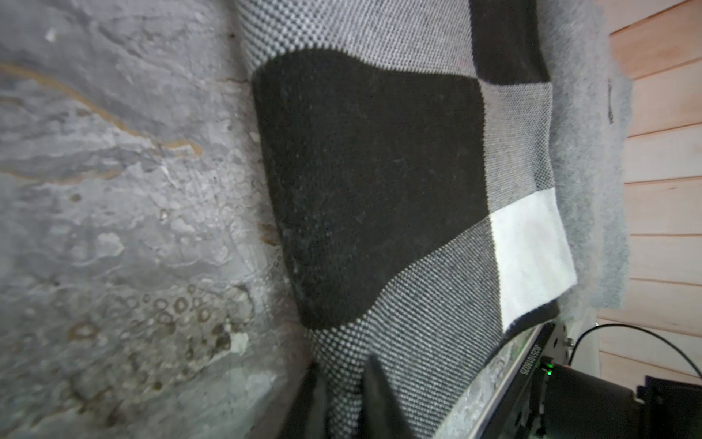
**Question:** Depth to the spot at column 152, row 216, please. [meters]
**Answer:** Its depth is about 0.071 m.

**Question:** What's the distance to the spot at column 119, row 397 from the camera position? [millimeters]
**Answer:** Maybe 66 mm.

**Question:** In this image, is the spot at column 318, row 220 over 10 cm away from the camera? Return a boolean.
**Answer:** False

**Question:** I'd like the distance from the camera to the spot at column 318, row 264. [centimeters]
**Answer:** That's 7.7 cm.

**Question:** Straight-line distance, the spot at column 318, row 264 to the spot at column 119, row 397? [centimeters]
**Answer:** approx 6.3 cm

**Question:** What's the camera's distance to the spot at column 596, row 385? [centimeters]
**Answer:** Approximately 21.2 cm.

